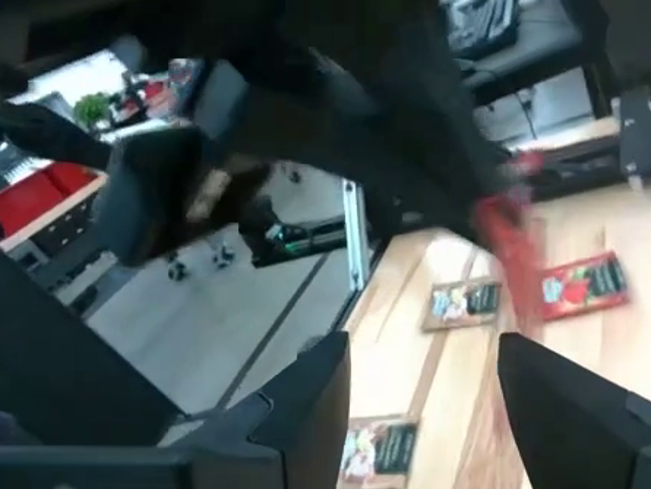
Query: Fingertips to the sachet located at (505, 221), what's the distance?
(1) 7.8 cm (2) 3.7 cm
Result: 2
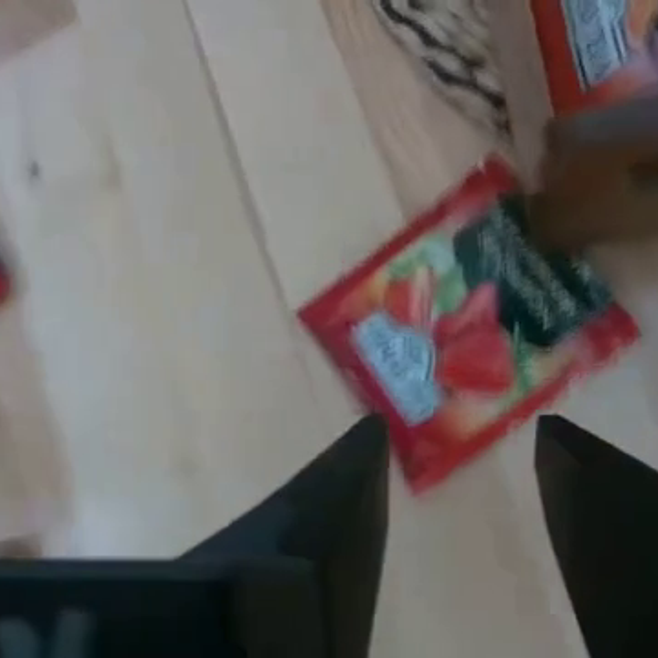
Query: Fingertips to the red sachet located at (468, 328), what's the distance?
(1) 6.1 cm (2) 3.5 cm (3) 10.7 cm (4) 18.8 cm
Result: 1
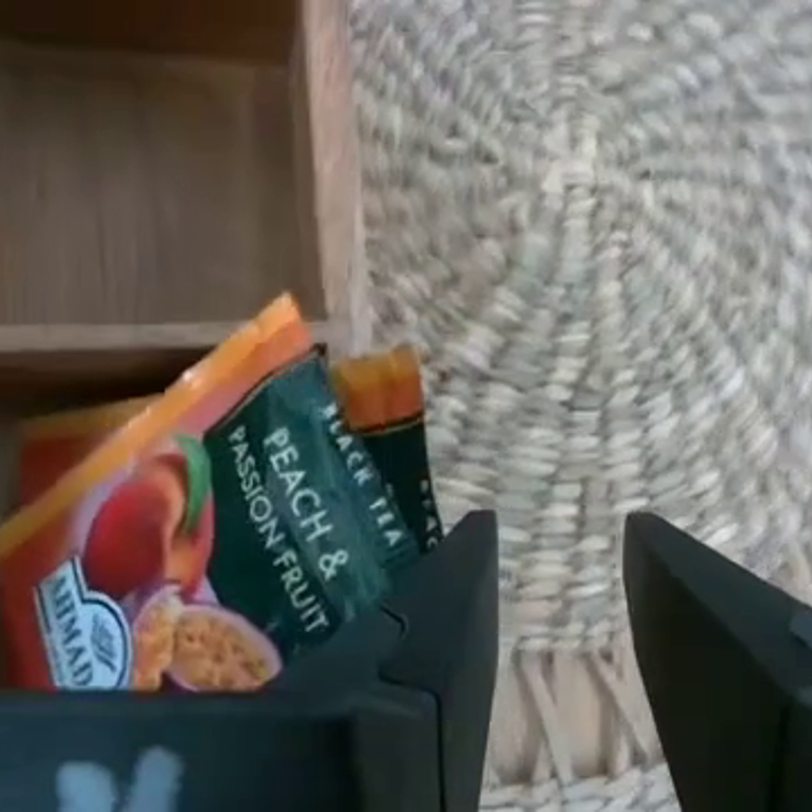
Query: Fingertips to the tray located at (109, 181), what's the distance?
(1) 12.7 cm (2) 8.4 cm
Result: 1
